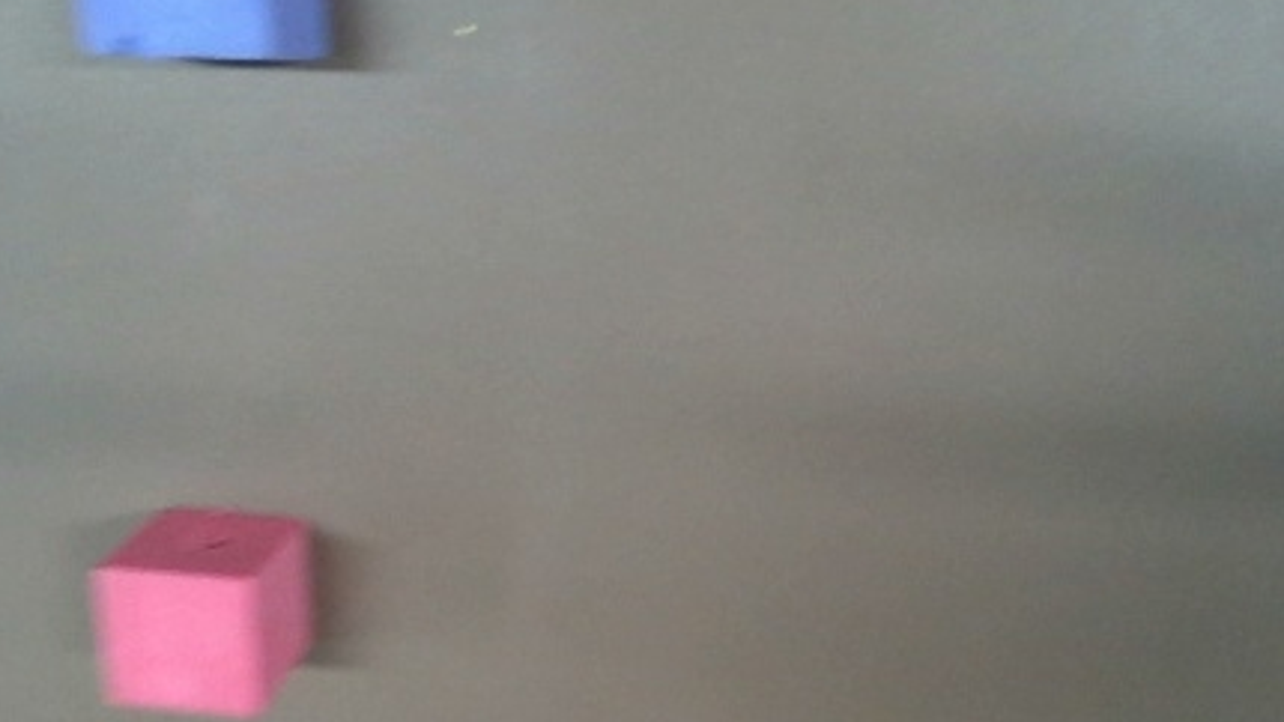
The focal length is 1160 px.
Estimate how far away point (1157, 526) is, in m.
0.458
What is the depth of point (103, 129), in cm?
43.4
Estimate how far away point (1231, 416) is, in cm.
44.2
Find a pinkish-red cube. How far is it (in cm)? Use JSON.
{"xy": [198, 604], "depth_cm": 43.4}
